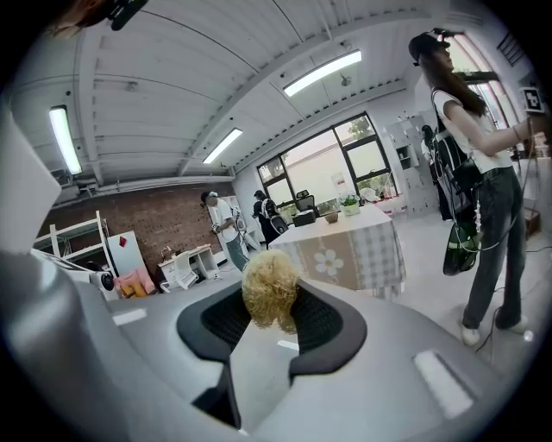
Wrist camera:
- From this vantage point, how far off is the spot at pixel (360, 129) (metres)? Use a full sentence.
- From where the picture was taken, the spot at pixel (360, 129) is about 2.52 meters away.
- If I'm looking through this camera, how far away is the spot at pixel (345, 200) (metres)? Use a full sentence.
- The distance from the camera to the spot at pixel (345, 200) is 0.92 meters.
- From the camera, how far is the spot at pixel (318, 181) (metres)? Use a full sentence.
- The depth of the spot at pixel (318, 181) is 3.41 meters.
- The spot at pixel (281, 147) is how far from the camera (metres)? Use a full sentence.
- From the look of it, the spot at pixel (281, 147) is 3.40 meters from the camera.
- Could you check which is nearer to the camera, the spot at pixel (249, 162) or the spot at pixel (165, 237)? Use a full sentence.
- Measured from the camera, the closer of the spot at pixel (249, 162) and the spot at pixel (165, 237) is the spot at pixel (165, 237).
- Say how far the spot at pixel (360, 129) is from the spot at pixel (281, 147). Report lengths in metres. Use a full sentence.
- The segment joining the spot at pixel (360, 129) and the spot at pixel (281, 147) has a length of 2.15 meters.
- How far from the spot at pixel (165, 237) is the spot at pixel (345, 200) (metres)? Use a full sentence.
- The actual distance between the spot at pixel (345, 200) and the spot at pixel (165, 237) is close to 3.61 meters.
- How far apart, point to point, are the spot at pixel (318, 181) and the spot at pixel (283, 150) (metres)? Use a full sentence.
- Taking depth into account, the spot at pixel (318, 181) and the spot at pixel (283, 150) are 1.42 meters apart.
